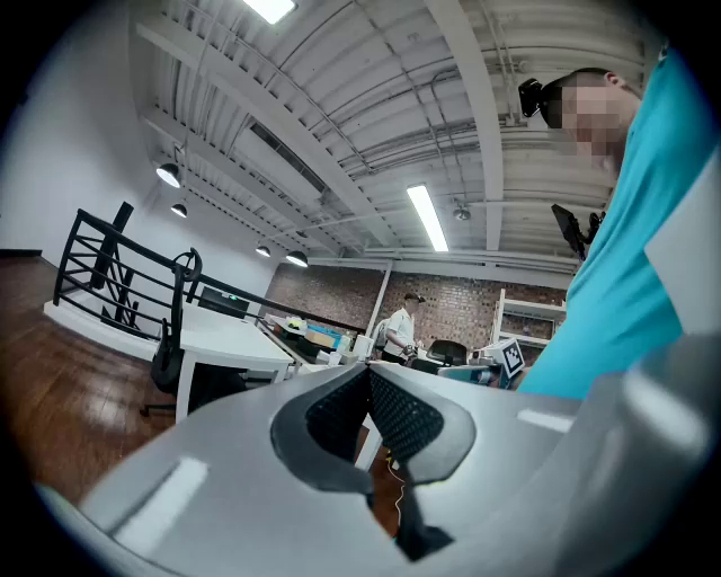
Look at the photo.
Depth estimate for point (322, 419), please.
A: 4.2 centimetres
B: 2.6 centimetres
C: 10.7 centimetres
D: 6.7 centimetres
D

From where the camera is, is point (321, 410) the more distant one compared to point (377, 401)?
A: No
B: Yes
A

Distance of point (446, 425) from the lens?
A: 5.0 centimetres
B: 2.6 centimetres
A

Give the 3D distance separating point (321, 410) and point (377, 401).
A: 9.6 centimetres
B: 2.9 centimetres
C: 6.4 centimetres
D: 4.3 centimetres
D

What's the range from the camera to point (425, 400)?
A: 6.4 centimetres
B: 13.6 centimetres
A

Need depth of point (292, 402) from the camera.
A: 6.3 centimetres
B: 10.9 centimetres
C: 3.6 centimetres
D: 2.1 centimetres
A

